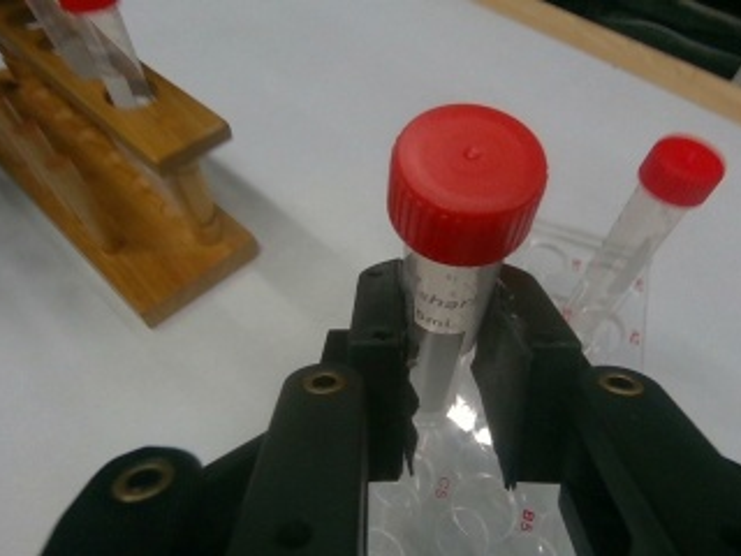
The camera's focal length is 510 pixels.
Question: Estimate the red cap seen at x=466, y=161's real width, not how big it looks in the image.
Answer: 16 mm

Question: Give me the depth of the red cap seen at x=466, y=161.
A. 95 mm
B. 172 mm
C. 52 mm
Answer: C

